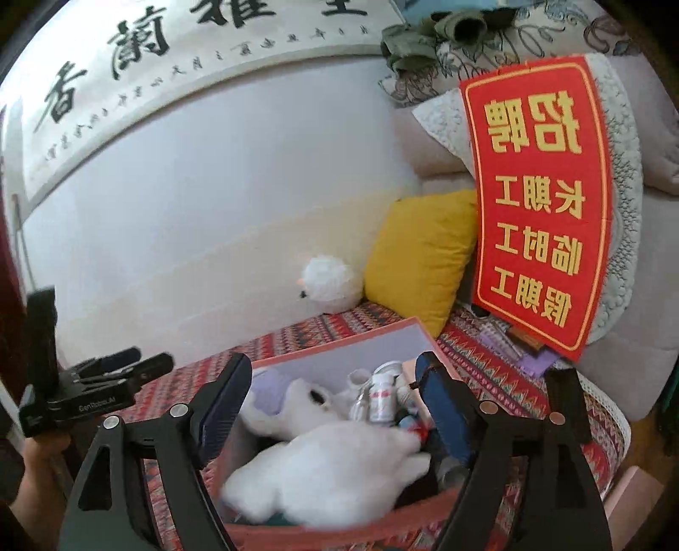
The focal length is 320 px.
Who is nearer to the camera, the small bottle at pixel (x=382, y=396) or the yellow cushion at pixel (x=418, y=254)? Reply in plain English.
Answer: The small bottle, by the look of it.
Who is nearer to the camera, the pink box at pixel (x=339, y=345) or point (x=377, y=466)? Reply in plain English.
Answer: Point (x=377, y=466), by the look of it.
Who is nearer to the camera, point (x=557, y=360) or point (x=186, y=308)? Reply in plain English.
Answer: Point (x=557, y=360), by the look of it.
